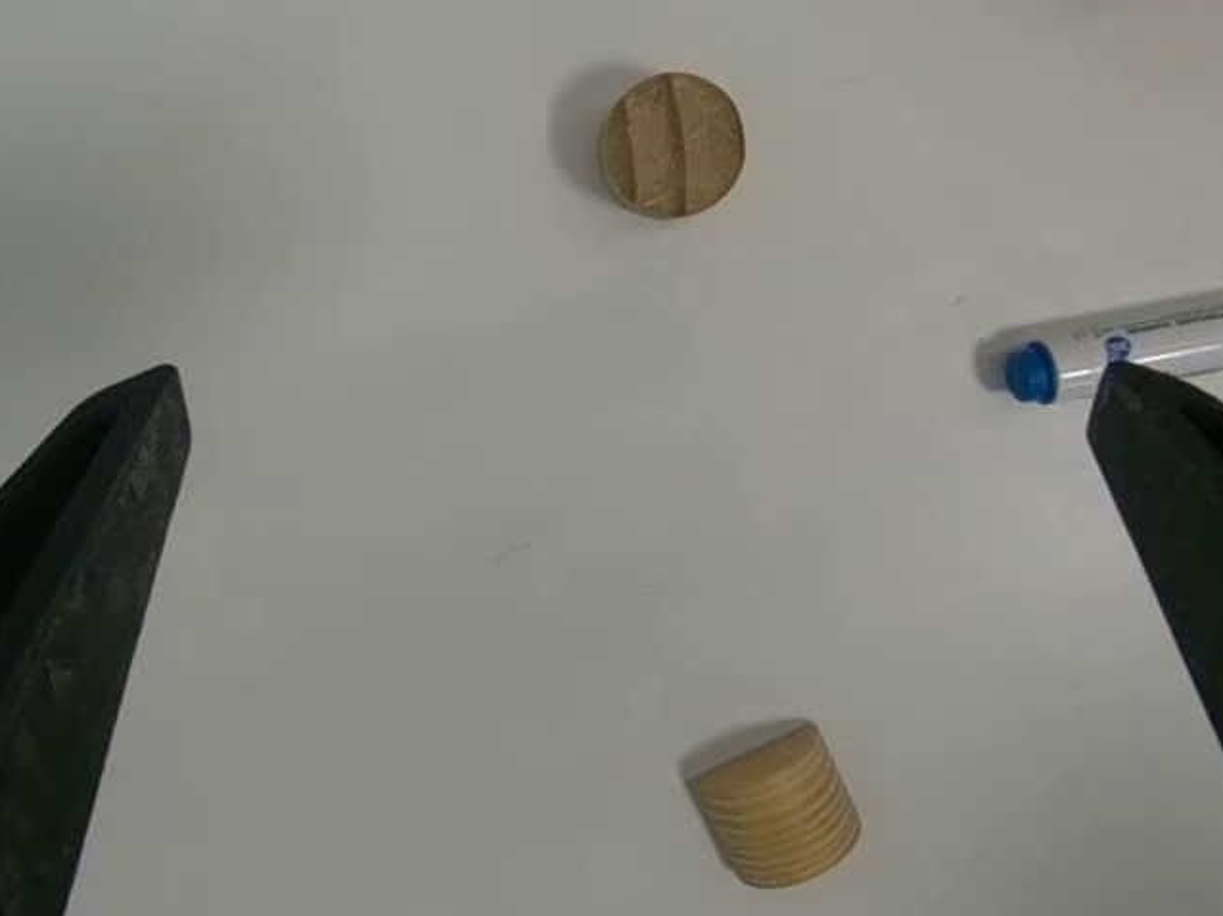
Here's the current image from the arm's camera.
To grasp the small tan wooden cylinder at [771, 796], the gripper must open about 1.4 inches.
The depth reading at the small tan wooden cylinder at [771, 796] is 12.0 inches.
